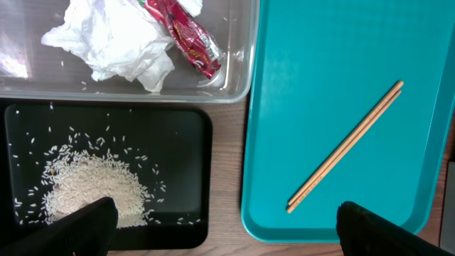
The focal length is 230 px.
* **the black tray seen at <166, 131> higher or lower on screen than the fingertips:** higher
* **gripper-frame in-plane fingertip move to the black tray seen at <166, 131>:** left: 8cm, then down: 7cm
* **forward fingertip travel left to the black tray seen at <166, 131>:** 21cm
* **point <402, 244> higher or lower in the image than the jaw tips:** lower
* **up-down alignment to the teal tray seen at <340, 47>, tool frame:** up: 3cm
